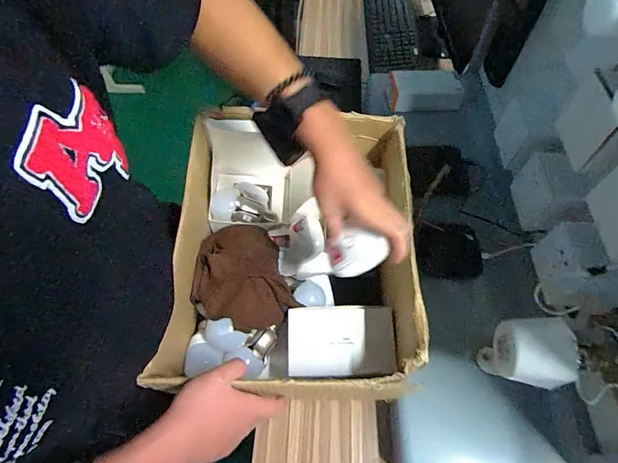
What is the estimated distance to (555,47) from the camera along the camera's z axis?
0.665 metres

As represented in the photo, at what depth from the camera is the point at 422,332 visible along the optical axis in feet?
1.399

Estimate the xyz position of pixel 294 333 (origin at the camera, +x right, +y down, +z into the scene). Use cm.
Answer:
(-2.0, 14.4, 53.7)

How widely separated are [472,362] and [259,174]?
1.549 ft

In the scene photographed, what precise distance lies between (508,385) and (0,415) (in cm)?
58.3

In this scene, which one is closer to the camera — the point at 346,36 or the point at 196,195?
the point at 196,195

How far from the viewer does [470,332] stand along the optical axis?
609mm

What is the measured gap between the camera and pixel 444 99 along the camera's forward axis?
0.807 meters

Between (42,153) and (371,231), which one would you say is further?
(371,231)

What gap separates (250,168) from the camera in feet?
2.286

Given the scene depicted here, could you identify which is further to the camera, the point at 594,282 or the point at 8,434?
the point at 594,282

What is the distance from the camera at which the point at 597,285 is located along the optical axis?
1.466 ft

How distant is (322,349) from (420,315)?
152 mm

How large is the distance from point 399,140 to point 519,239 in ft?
0.910

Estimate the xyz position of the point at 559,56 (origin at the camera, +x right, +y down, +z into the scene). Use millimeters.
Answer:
(435, -304, 661)

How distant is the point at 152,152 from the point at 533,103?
665mm

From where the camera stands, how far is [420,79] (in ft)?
2.774

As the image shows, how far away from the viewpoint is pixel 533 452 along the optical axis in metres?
0.526

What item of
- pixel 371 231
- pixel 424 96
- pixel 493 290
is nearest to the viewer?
pixel 371 231

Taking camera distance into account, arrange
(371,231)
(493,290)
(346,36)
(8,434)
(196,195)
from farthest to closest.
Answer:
(346,36), (493,290), (196,195), (371,231), (8,434)

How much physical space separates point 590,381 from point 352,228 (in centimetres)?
32.3

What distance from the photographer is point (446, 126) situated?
79.0cm

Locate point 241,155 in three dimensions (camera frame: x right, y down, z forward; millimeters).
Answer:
(-122, -137, 691)
